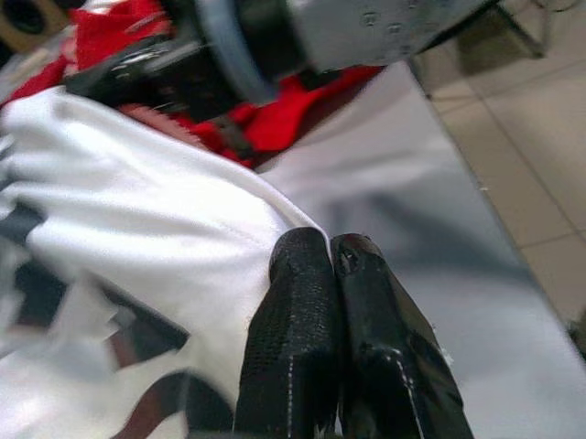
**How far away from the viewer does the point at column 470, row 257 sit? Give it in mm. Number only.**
203

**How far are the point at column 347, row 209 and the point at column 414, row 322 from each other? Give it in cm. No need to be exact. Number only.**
20

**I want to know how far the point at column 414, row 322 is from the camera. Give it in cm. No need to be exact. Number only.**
6

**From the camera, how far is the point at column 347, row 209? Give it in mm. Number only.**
256

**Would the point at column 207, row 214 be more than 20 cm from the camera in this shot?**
no

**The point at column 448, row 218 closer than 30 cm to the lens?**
yes

